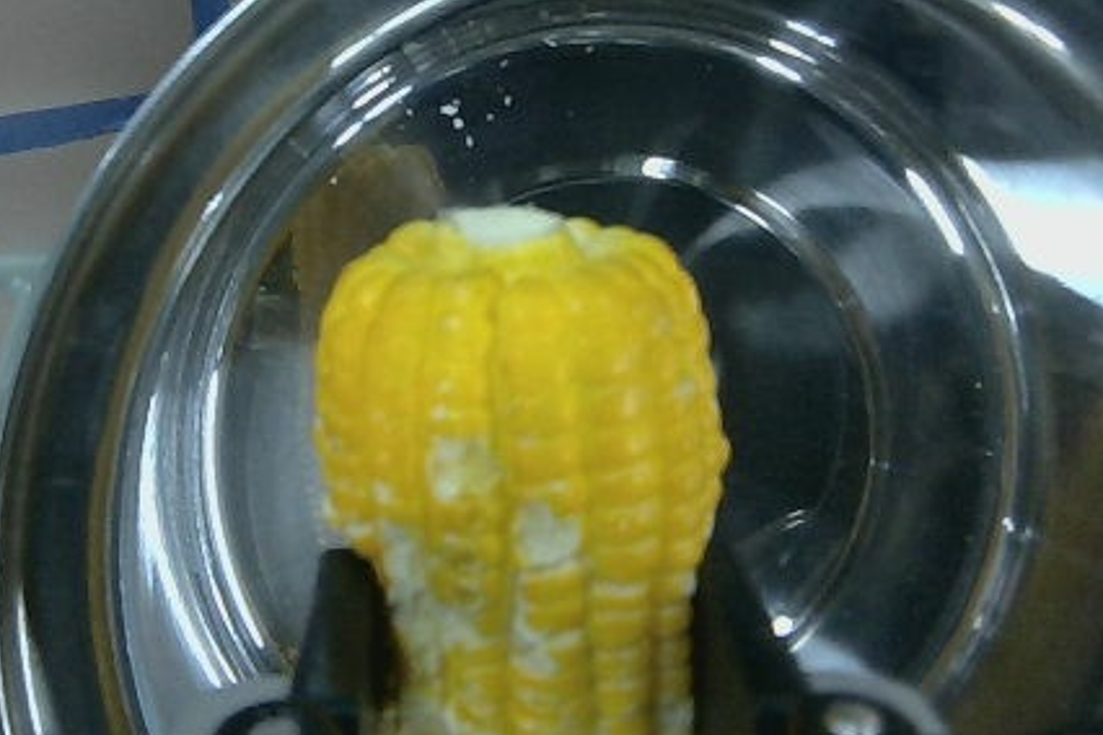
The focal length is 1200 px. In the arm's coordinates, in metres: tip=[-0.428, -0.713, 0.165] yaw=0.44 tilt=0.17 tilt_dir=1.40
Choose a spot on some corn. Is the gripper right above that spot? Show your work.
Corn: pixel (516, 469)
Going straight down, the gripper lands at: (524, 621)
Error right in the picture ≈ -0.004 m
Error up in the picture ≈ 0.023 m
Picture right, in the arm's axes = (cos(yaw), sin(yaw)) = (cos(0.44), sin(0.44)) = (0.905, 0.426)
Picture up, in the arm's axes = (-sin(yaw), cos(yaw)) = (-0.426, 0.905)
Move = error right × picture right + error up × picture up = -0.004 × (0.905, 0.426) + 0.023 × (-0.426, 0.905) = (-0.013, 0.019) m
Target = tip + move = (-0.428, -0.713) + (-0.013, 0.019) = (-0.441, -0.694) m
Distance to move = √((-0.013)² + 0.019²) = 0.023 m
Lined up (within 0.02 m)? 0.023 ≥ 0.02, so no
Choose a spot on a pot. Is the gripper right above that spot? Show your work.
Pot: pixel (86, 397)
Going straight down, the gripper lands at: (524, 621)
Error right in the picture ≈ -0.065 m
Error up in the picture ≈ 0.026 m
Picture right, in the arm's axes = (cos(yaw), sin(yaw)) = (cos(0.44), sin(0.44)) = (0.905, 0.426)
Picture up, in the arm's axes = (-sin(yaw), cos(yaw)) = (-0.426, 0.905)
Move = error right × picture right + error up × picture up = -0.065 × (0.905, 0.426) + 0.026 × (-0.426, 0.905) = (-0.070, -0.004) m
Target = tip + move = (-0.428, -0.713) + (-0.070, -0.004) = (-0.498, -0.717) m
Distance to move = √((-0.070)² + (-0.004)²) = 0.070 m
Lined up (within 0.02 m)? 0.070 ≥ 0.02, so no
